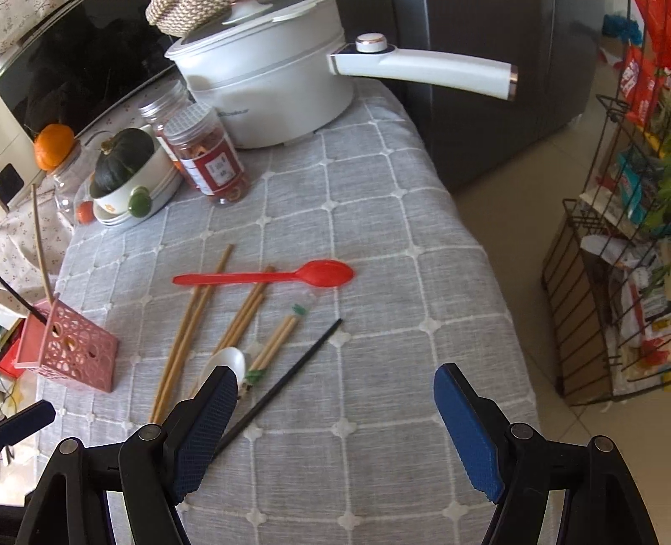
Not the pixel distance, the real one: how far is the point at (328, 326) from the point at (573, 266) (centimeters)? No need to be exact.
Around 39 centimeters
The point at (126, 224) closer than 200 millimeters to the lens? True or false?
False
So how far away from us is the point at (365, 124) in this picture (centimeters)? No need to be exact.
Around 37 centimeters
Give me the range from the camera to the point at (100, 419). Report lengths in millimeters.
Around 237 millimeters
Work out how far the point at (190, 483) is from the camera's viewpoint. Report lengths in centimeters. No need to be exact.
Around 6 centimeters
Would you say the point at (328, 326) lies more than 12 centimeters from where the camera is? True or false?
True
